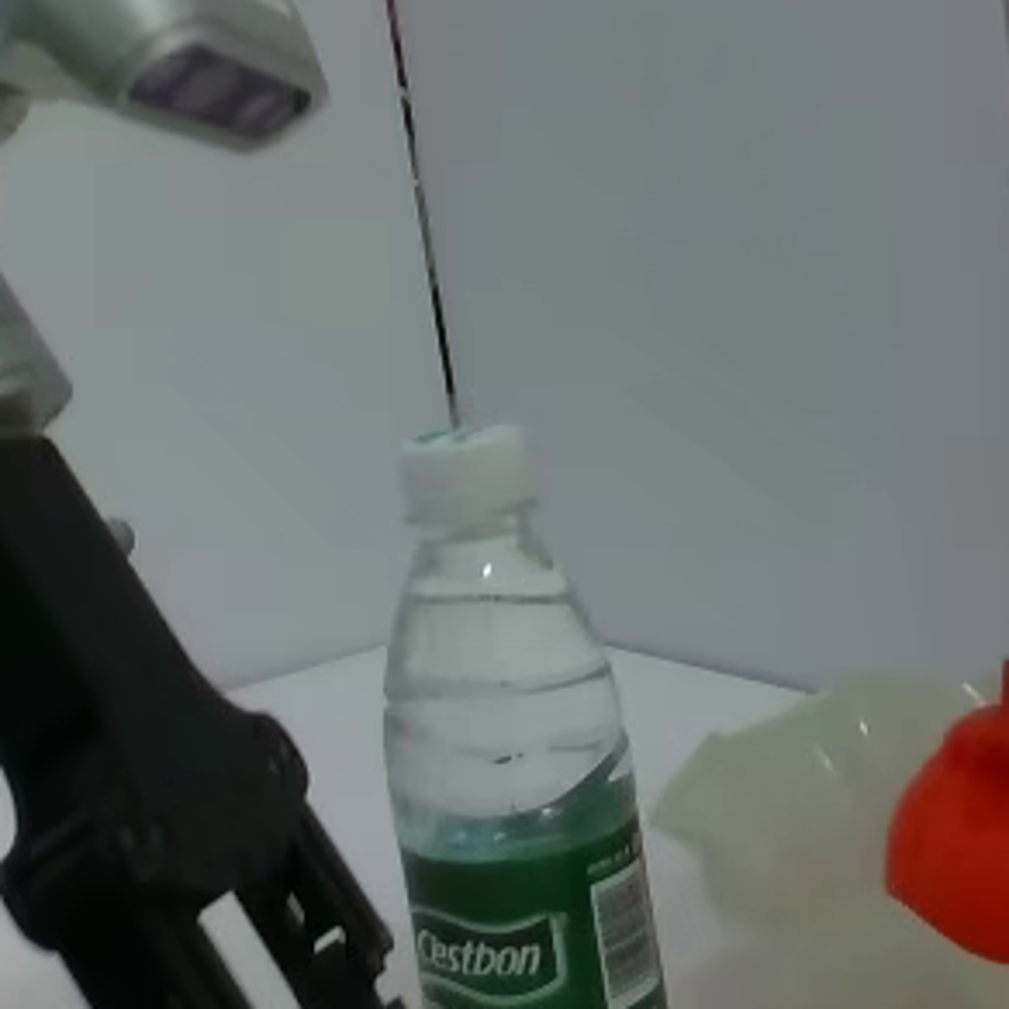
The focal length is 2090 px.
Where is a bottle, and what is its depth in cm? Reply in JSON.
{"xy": [502, 703], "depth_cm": 49.8}
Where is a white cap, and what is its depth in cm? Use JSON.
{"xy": [464, 478], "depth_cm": 50.0}
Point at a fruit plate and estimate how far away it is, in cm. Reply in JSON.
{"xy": [841, 983], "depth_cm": 52.0}
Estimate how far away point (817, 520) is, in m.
0.852
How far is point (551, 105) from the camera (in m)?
0.959
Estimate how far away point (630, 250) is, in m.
0.927
